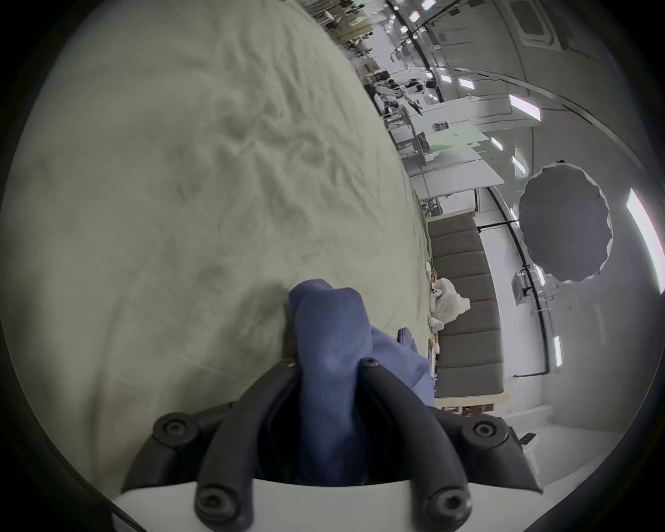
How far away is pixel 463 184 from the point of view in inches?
92.52

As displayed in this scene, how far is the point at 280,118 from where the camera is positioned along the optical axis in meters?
0.13

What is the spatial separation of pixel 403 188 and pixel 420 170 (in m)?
3.25

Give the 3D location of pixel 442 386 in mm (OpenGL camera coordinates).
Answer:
(520, -572, -727)

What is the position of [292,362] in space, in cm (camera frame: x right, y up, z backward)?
(-2.0, -4.7, -8.7)

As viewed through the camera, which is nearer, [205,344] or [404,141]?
[205,344]

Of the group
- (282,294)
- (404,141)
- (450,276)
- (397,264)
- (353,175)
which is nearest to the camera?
(282,294)

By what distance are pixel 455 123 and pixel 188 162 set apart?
6.55 meters

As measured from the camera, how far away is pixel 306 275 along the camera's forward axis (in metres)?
0.13

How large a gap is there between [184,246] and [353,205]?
0.19 m

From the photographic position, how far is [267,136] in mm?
116

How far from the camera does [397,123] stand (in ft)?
10.77

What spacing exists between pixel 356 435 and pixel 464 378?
98.0cm

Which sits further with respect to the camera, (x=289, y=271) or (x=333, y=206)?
(x=333, y=206)

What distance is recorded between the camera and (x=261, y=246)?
0.10 metres

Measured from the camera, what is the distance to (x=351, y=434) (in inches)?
2.49

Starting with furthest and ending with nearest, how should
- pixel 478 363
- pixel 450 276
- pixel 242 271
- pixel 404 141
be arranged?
pixel 404 141, pixel 450 276, pixel 478 363, pixel 242 271

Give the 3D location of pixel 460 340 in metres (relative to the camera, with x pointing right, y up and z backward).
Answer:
(0.629, -0.368, -0.792)

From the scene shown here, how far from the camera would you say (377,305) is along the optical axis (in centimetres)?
23.8

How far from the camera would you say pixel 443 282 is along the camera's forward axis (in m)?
0.83

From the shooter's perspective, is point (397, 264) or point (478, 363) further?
point (478, 363)

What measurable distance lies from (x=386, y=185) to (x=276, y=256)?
37.8cm

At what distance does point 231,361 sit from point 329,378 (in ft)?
0.15
